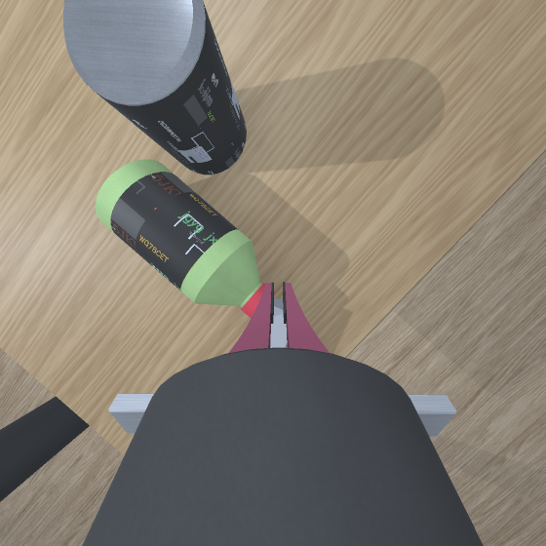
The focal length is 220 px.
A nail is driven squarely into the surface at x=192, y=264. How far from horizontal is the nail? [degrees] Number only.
86
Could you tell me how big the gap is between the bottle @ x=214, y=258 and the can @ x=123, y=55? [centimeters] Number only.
1.0
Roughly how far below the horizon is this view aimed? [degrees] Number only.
83
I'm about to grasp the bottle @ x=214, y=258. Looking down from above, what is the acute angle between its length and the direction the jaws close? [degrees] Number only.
41
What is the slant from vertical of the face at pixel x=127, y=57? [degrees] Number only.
90
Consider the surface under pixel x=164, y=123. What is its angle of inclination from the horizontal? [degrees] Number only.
90
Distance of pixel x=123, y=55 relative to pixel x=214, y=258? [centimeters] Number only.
11.2
